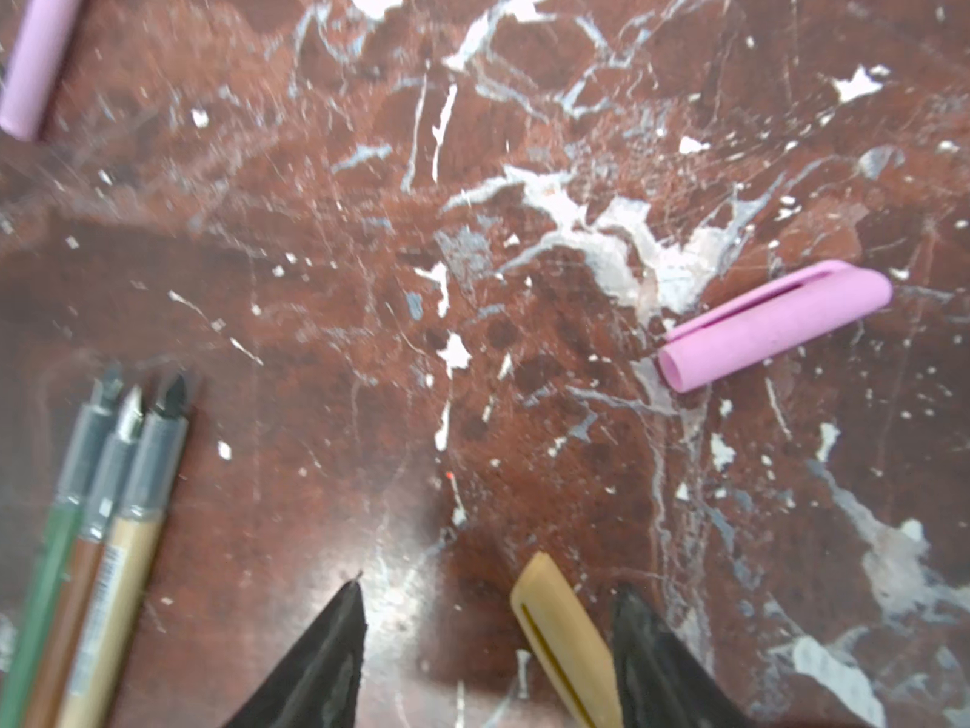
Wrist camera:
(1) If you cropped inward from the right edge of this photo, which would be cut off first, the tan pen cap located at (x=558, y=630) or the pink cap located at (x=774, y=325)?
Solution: The pink cap
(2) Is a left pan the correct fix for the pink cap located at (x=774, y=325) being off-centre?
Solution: No
